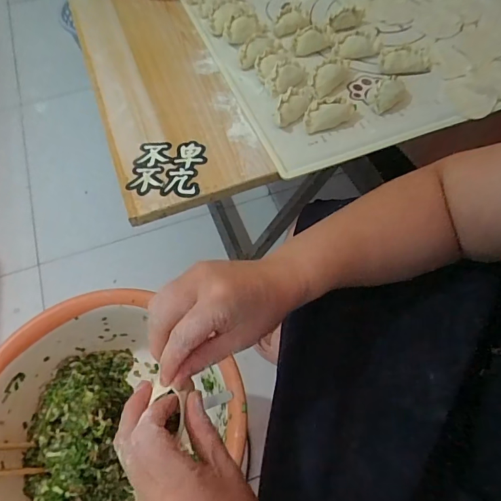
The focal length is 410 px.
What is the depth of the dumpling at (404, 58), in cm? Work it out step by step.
Edge pixels: (378, 62), (430, 58)
True size ≈ 6.1 cm
Size in pixels = √((430 − 378)² + (62 − 58)²) = 52 px
Distance = focal length × true size / size in pixels = 410 × 6.1 / 52 = 48.1 cm
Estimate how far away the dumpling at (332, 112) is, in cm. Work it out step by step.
Edge pixels: (303, 120), (355, 107)
True size ≈ 5.8 cm
Size in pixels = √((355 − 303)² + (120 − 107)²) = 54 px
Distance = focal length × true size / size in pixels = 410 × 5.8 / 54 = 44.0 cm
